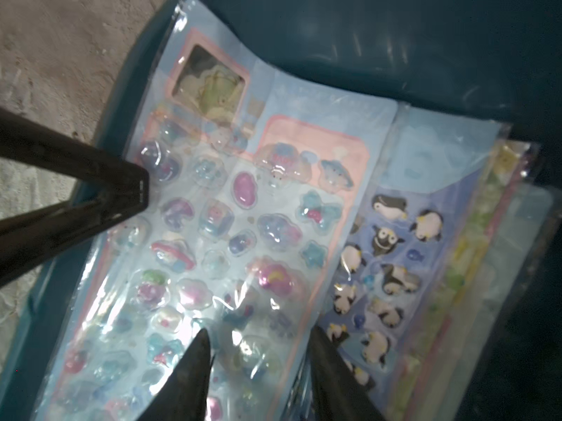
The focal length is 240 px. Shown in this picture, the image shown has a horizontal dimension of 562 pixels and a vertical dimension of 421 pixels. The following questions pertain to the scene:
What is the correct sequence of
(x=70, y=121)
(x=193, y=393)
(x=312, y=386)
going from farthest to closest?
(x=70, y=121) > (x=312, y=386) > (x=193, y=393)

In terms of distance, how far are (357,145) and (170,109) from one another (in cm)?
7.5

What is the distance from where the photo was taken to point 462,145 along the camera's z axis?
0.307 feet

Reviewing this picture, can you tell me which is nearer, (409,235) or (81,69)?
(409,235)

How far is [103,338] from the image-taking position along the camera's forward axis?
0.097 meters

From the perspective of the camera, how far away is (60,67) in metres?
0.183

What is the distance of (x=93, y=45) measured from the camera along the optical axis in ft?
0.574

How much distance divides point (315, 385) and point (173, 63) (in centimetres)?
12.0

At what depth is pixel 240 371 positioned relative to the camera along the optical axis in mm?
96

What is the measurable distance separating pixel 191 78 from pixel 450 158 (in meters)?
0.102

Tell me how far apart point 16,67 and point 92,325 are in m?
0.263

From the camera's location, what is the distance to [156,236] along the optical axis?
0.322ft

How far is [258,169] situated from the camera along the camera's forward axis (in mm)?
102

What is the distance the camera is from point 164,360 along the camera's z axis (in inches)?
3.91

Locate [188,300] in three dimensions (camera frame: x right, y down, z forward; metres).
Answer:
(-0.041, 0.037, 0.100)

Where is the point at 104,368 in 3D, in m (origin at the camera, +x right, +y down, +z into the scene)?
(-0.078, 0.065, 0.097)

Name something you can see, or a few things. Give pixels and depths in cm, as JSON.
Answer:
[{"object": "penguin sheet", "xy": [390, 254], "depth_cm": 9.8}]

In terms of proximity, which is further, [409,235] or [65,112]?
[65,112]
